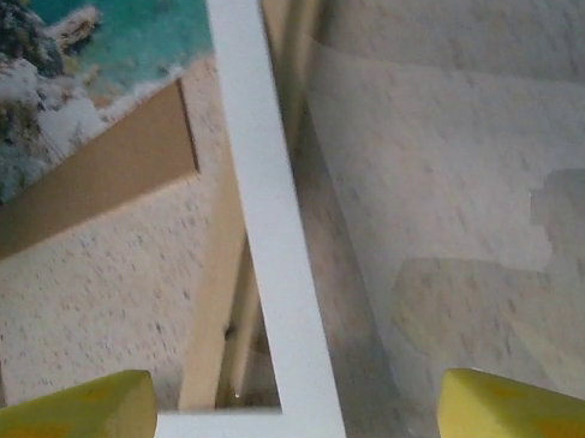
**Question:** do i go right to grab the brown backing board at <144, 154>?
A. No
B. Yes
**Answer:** A.

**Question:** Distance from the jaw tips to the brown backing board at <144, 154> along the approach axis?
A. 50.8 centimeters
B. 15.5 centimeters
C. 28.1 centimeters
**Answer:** B.

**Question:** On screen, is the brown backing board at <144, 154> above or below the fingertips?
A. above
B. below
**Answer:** A.

